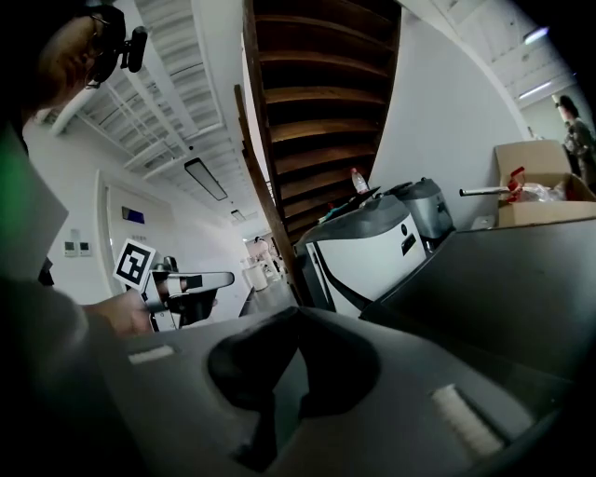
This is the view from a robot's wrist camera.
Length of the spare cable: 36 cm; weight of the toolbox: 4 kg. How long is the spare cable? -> 36 cm.
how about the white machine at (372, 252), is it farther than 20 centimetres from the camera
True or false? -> true
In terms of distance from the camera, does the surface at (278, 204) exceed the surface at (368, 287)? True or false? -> true
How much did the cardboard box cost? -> Can't tell from the photo.
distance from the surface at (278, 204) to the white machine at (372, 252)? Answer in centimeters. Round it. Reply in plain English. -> Around 114 centimetres.
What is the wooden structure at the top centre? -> It is a staircase.
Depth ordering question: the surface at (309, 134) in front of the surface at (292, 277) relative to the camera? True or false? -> true
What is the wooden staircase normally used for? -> It is used for walking up or down between floors.
